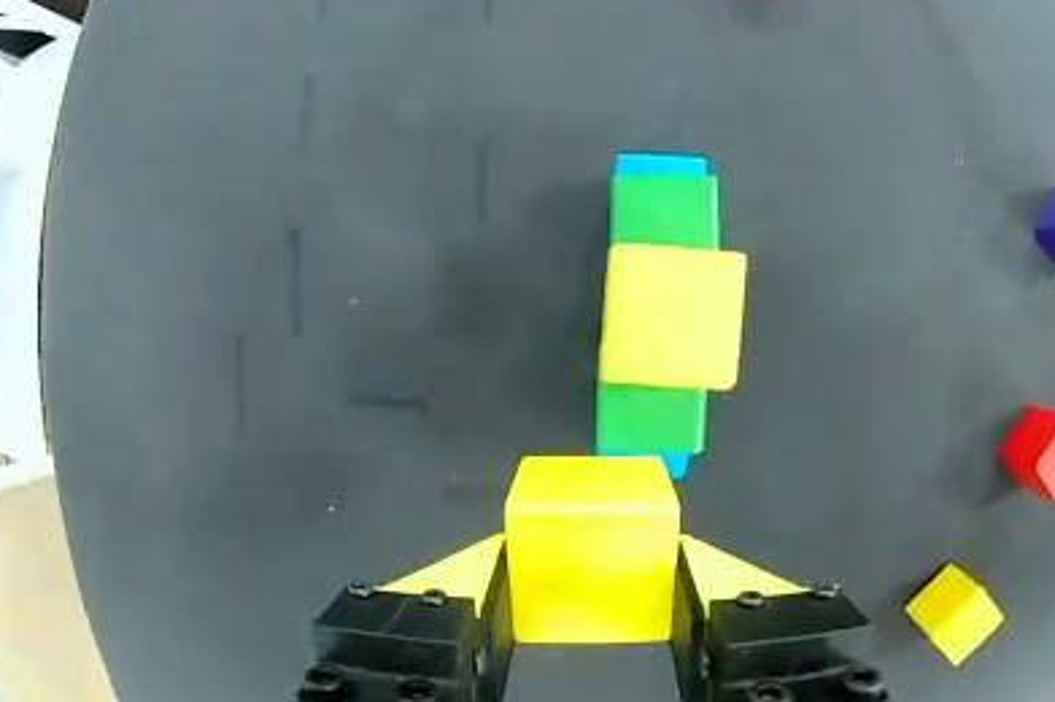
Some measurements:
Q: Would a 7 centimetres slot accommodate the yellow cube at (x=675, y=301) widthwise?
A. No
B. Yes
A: B. Yes
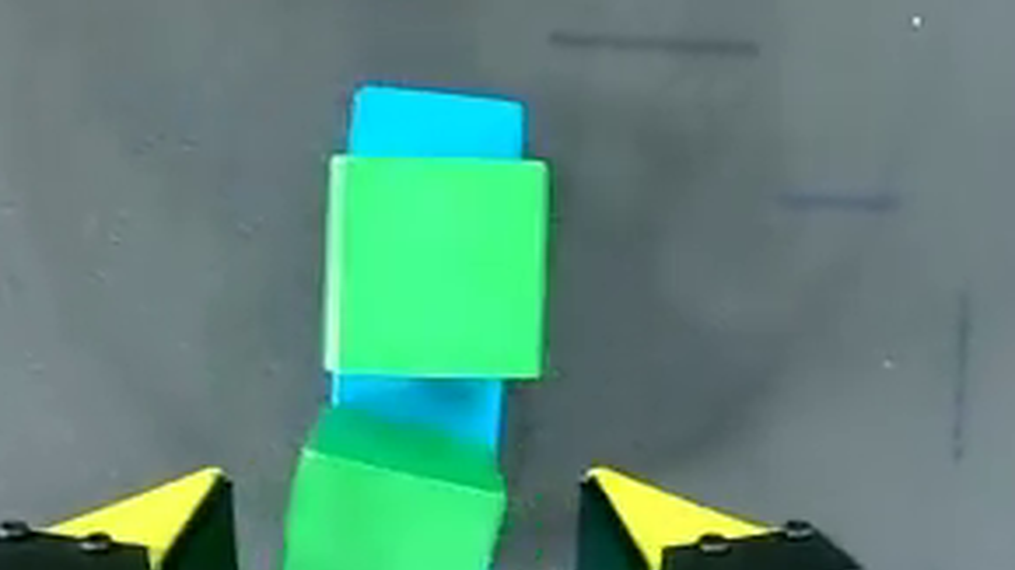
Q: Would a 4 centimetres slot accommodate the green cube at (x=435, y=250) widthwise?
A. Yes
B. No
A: A. Yes
